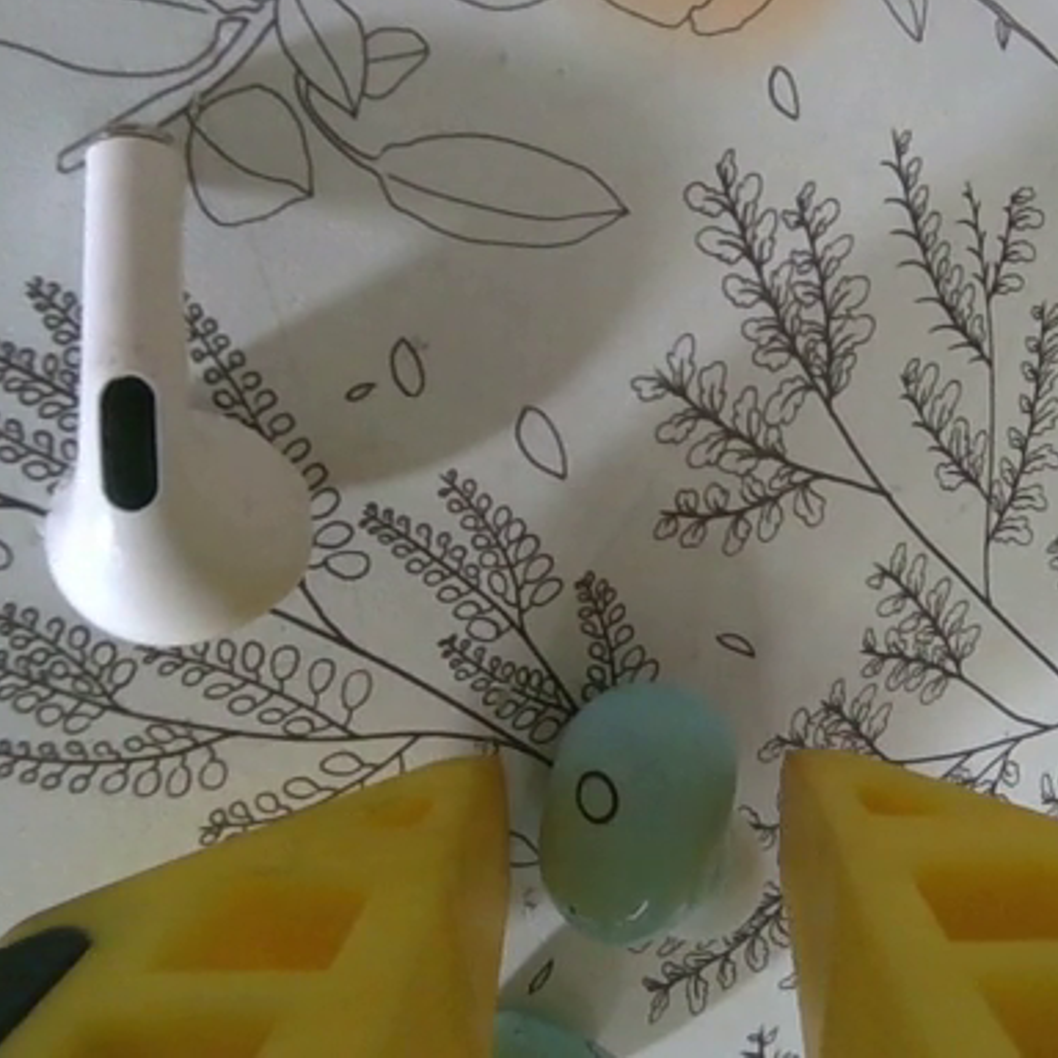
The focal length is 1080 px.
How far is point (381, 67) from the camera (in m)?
0.08
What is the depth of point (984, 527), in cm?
11.5
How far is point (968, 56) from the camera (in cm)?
10.2
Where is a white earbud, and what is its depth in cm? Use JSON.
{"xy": [174, 533], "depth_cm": 6.5}
